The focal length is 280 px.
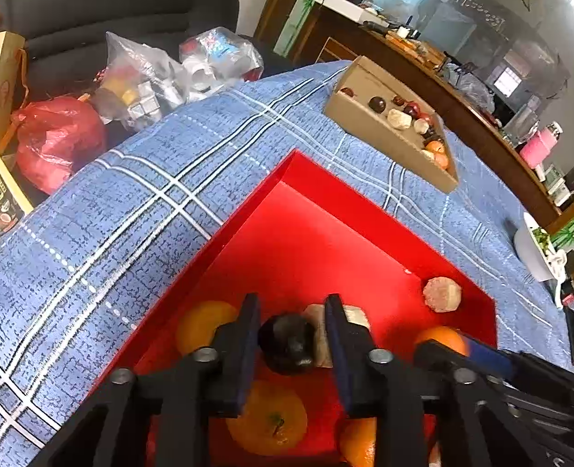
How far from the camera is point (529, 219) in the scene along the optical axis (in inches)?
15.48

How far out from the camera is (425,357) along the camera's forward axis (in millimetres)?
125

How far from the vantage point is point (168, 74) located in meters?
0.563

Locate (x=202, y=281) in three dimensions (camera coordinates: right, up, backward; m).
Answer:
(-0.046, -0.026, -0.148)

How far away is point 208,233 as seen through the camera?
0.539 ft

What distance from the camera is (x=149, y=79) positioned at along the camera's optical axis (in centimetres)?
53.7

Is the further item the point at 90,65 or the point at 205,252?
the point at 90,65

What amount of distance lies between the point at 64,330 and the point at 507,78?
1.216m

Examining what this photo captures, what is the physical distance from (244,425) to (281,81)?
0.341m

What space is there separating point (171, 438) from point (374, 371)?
5.7 centimetres

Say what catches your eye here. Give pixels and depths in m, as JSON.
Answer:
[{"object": "dark round fruit", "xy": [286, 350], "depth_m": 0.106}]

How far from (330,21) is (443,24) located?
43.9cm

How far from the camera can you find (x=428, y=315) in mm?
206

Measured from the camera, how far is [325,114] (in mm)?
313

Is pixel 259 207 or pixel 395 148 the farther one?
pixel 395 148

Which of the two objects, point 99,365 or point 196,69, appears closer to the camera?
point 99,365

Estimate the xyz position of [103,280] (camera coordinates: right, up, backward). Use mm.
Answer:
(-90, -24, -116)

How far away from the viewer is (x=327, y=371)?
14.7 cm
